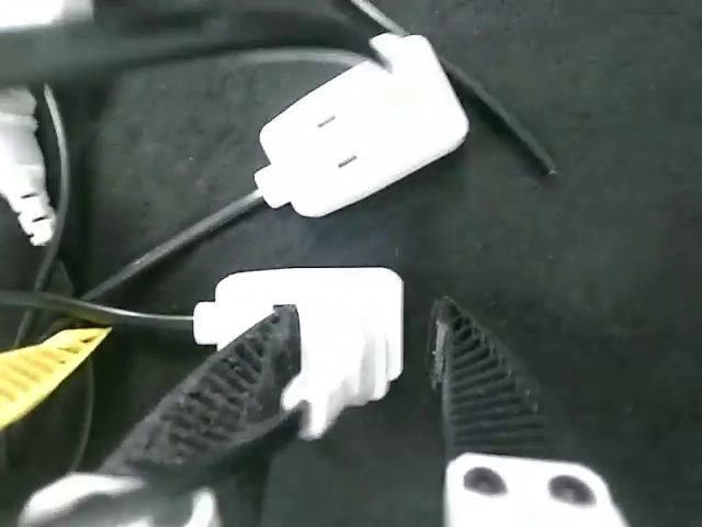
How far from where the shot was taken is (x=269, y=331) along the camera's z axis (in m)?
0.12

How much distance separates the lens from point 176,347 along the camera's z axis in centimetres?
15.7

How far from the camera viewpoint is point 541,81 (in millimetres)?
142

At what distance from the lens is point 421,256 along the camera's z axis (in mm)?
148

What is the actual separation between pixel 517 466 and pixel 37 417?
154 mm

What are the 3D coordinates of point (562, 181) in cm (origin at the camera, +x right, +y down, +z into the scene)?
(6.2, -2.1, 14.2)

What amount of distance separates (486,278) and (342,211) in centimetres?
4.7

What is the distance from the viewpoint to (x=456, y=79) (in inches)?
5.69

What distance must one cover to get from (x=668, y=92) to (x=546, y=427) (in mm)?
106

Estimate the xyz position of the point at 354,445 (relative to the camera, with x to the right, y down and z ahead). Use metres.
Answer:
(0.003, 0.057, 0.152)

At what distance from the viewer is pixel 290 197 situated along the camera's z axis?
142 millimetres

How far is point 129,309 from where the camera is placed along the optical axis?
0.16m

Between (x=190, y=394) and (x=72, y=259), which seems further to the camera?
(x=72, y=259)

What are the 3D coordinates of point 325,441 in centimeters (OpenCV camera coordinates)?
(-0.6, 5.7, 15.3)

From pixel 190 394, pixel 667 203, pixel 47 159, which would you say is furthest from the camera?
pixel 47 159

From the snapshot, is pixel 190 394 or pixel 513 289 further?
pixel 513 289

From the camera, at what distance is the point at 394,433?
0.493 feet

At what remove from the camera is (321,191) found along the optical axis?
5.38 inches

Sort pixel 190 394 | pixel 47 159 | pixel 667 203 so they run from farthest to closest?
pixel 47 159, pixel 667 203, pixel 190 394

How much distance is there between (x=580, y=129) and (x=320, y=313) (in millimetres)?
90

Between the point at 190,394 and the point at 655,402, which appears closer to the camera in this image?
the point at 190,394

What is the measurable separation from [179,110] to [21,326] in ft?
0.28
